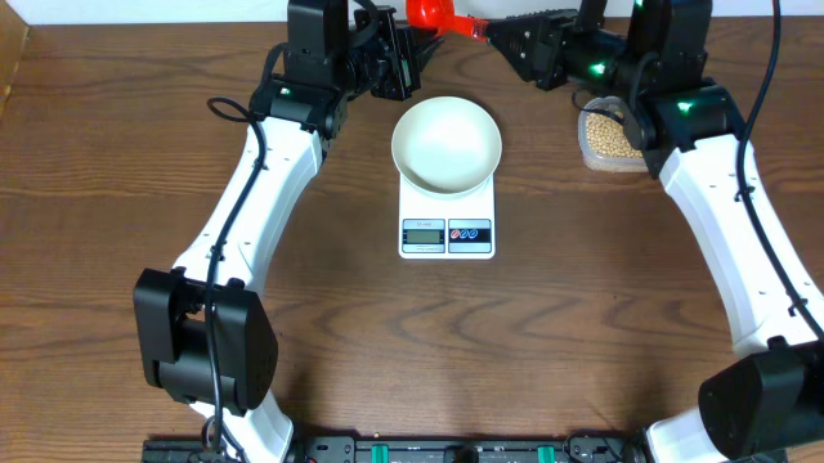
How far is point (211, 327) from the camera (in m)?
0.497
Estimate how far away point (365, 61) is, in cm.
63.8
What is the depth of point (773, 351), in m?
0.407
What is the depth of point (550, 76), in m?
0.596
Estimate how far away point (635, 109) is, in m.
0.530
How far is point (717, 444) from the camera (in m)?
0.485
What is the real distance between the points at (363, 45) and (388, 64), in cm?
3.5
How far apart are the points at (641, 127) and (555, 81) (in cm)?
12.7
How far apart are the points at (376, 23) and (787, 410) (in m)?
0.532
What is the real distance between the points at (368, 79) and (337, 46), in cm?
6.6
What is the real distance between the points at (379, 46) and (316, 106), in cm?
13.8
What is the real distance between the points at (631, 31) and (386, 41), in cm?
26.0
